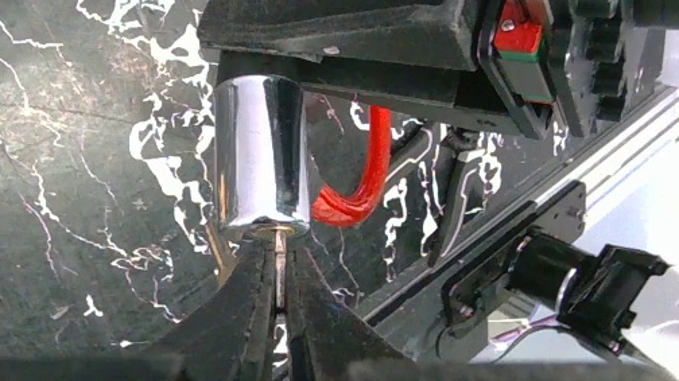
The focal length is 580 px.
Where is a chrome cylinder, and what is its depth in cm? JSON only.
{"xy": [262, 125], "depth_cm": 14.5}
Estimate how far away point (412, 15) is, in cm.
10.7
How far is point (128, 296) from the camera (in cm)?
33.3
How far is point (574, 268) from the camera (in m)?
0.499
